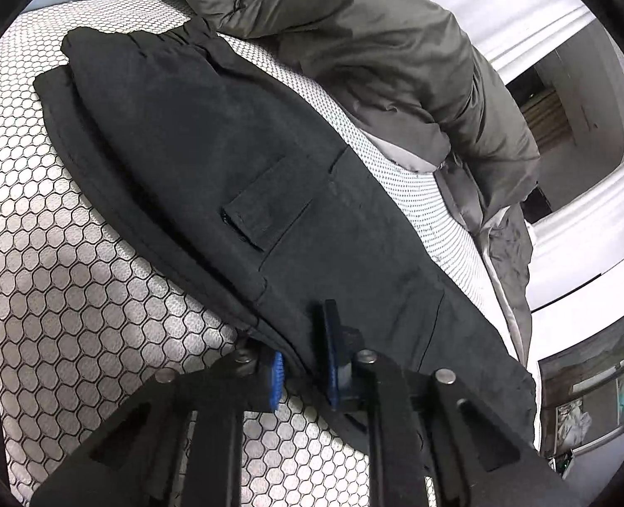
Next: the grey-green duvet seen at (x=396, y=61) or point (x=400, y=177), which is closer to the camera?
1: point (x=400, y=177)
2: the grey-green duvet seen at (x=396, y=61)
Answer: 2
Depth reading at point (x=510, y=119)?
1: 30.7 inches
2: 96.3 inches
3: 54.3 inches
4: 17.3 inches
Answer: 4
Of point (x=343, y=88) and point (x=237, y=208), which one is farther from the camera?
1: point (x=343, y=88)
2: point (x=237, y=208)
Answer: 1
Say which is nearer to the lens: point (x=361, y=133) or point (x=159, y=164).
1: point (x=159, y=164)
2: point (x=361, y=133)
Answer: 1
